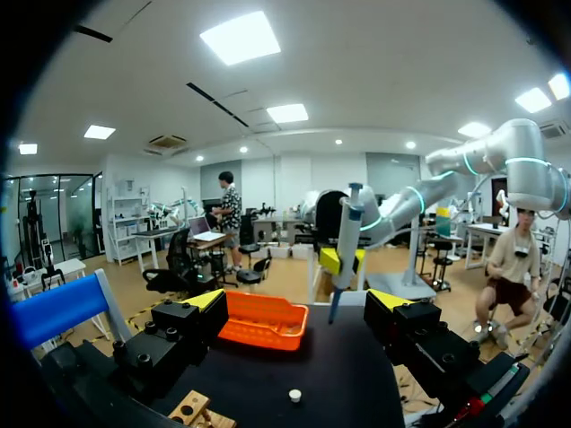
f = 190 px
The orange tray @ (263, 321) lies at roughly 0.541 metres from the camera.
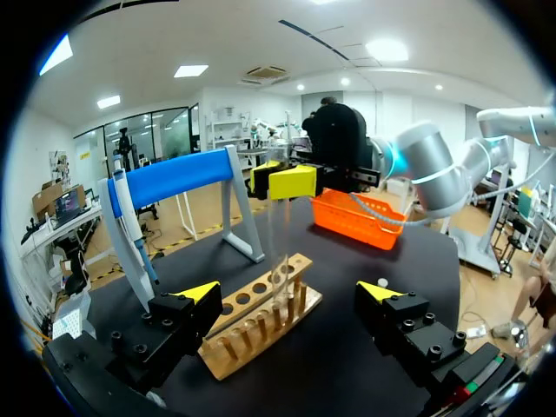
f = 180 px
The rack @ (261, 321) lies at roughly 0.223 metres from the camera.
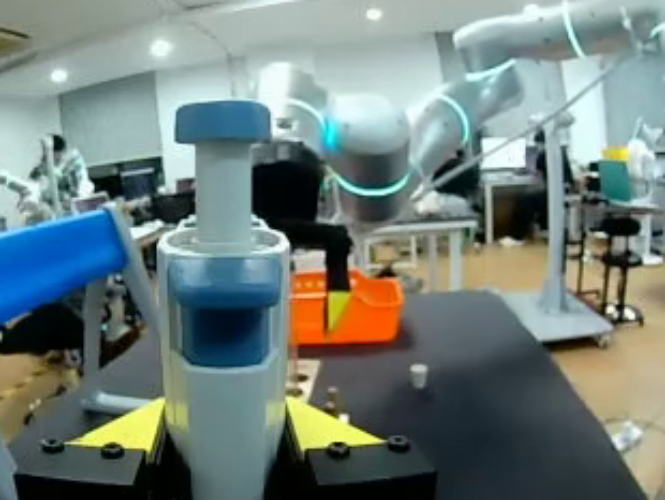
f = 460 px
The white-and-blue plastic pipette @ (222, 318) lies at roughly 0.084 metres from the camera.
